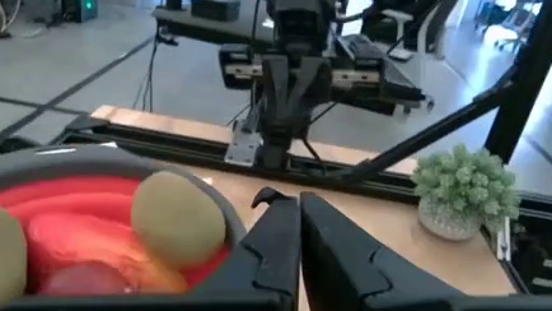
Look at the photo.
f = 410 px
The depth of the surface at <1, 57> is 3282 millimetres.
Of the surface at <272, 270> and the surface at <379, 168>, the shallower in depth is the surface at <272, 270>.
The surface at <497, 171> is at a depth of 598 millimetres.
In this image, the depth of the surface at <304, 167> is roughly 751 millimetres.
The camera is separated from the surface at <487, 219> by 602 millimetres.
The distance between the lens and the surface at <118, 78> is 3298 millimetres.
